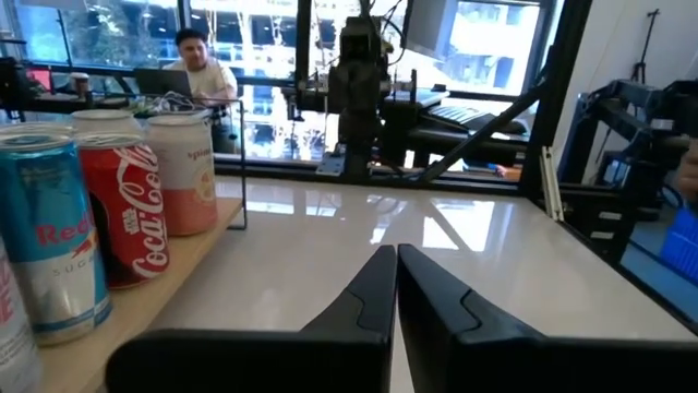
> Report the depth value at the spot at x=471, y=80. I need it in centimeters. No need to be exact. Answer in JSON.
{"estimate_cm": 290}
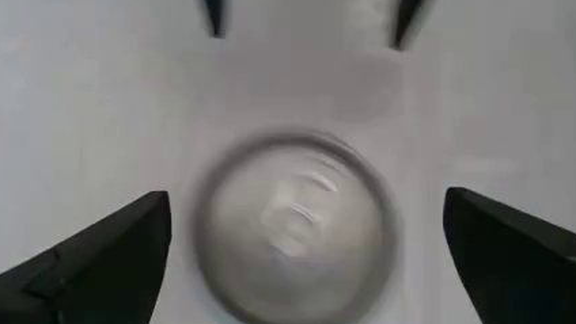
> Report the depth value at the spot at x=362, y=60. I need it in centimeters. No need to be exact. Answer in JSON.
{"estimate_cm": 25}
